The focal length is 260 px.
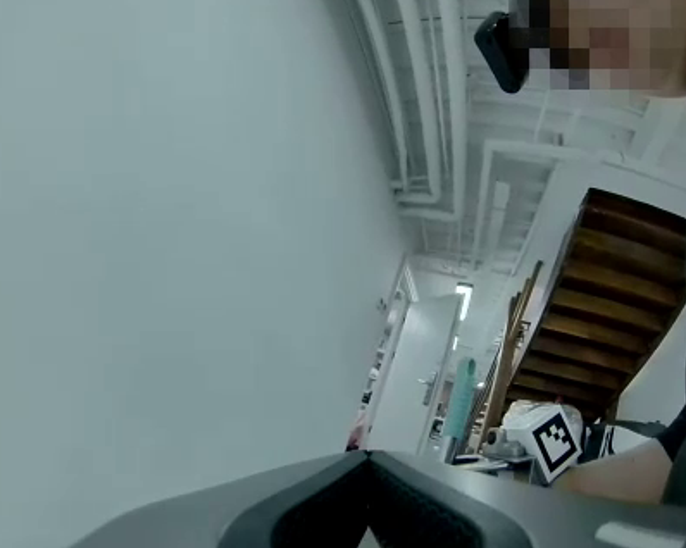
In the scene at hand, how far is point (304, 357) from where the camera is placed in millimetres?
1175

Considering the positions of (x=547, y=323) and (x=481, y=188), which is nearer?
(x=481, y=188)

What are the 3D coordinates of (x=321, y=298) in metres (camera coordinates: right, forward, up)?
(-0.105, 1.252, -0.119)

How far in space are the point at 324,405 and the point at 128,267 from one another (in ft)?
4.237

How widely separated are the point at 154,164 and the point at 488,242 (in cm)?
236.6

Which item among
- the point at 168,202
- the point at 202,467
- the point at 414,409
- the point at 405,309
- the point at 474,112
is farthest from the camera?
the point at 405,309

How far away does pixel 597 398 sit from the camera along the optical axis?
180.8 centimetres

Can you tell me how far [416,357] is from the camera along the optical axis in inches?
101.33

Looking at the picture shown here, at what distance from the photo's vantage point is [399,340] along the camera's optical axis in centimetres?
303.7

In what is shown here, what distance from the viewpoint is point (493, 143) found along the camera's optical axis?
1310mm

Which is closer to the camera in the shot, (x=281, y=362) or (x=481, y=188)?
(x=281, y=362)

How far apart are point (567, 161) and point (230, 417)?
6.990 feet

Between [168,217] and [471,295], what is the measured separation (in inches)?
142.29

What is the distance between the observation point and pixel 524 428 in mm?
221

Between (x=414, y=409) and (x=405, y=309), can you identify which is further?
(x=405, y=309)

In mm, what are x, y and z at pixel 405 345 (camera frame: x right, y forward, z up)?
(727, 2856, -814)

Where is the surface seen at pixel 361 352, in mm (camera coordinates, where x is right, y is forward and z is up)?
(130, 1839, -573)

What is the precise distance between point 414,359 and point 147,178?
264.2 cm

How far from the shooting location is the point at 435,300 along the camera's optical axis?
2821mm

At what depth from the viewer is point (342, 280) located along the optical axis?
4.660 ft

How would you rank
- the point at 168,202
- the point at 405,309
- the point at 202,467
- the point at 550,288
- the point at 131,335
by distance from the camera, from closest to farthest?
1. the point at 131,335
2. the point at 168,202
3. the point at 202,467
4. the point at 550,288
5. the point at 405,309

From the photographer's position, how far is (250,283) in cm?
84.1

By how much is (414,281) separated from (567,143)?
2.196 meters
